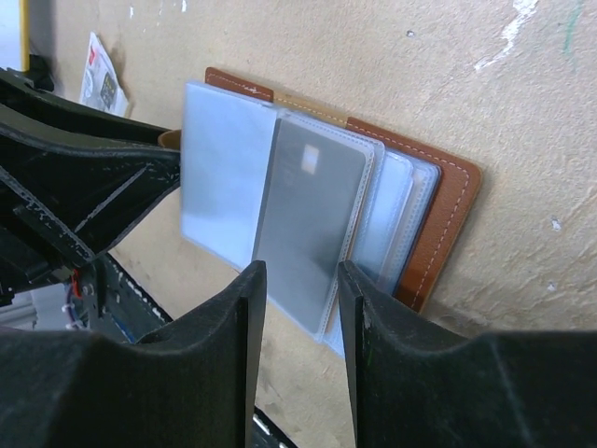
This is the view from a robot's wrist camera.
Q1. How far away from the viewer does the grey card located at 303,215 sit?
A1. I'd say 164 mm.

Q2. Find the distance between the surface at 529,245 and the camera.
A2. Its depth is about 115 mm.

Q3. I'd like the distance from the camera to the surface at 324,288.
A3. It's 165 mm away.

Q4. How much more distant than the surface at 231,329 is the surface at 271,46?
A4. 90 mm more distance.

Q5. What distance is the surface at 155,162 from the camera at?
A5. That's 198 mm.

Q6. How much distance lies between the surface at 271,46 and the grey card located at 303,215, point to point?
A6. 83 mm or so.

